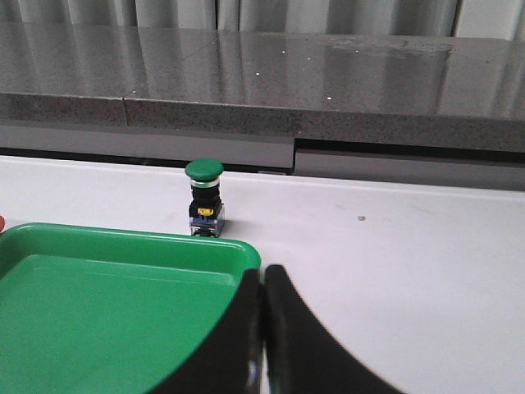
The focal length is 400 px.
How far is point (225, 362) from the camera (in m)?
0.069
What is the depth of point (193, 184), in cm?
39.9
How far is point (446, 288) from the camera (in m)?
0.367
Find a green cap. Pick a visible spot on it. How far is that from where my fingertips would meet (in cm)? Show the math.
Where the fingertips would meet: pixel (270, 298), depth ≈ 11.7 cm
Green cap: pixel (203, 168), depth ≈ 39.9 cm
Forward = object depth − fingertip depth = 39.9 − 11.7 = 28.2 cm
Right of the fingertips ≈ -5.9 cm
Down from the fingertips ≈ -5.1 cm
Straight-line distance = √(forward² + right² + down²) = √(28.2² + (-5.9)² + (-5.1)²) = 29.3 cm
